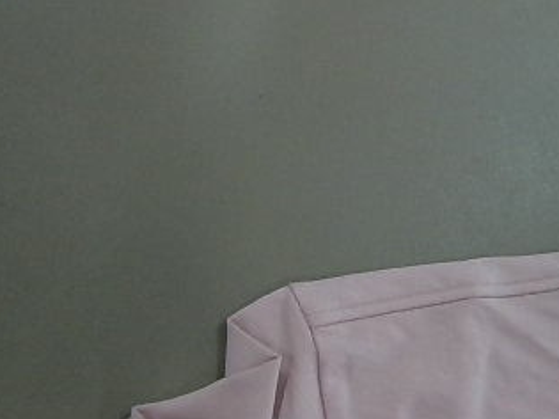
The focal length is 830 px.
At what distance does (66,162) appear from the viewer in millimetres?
274

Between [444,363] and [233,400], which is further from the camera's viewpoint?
[444,363]

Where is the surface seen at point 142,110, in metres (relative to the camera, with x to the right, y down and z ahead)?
(-0.046, -0.034, 0.288)

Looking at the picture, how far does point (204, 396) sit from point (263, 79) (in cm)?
11.8

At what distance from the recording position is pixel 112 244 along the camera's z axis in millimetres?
268

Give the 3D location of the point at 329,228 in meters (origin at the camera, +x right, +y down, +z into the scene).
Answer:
(0.018, 0.007, 0.290)

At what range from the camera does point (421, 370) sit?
276mm

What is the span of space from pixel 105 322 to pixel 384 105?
0.132 m

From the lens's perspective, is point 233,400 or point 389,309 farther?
point 389,309

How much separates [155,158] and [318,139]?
0.060 metres

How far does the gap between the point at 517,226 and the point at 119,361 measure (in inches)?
6.07

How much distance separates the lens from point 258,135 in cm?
29.6

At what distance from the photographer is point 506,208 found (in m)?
0.312

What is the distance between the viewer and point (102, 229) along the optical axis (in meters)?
0.269

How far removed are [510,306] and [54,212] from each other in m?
0.160

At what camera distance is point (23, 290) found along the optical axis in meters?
0.256

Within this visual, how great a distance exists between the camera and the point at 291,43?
12.40 inches

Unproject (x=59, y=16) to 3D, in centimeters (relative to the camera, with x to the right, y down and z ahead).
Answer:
(-7.6, -6.7, 29.4)

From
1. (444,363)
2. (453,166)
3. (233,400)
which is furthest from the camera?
(453,166)

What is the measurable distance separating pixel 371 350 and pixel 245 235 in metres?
0.057

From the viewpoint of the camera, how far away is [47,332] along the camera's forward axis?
0.253 metres

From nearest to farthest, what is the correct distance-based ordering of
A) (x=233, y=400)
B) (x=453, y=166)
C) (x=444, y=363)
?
1. (x=233, y=400)
2. (x=444, y=363)
3. (x=453, y=166)

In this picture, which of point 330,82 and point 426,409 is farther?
point 330,82
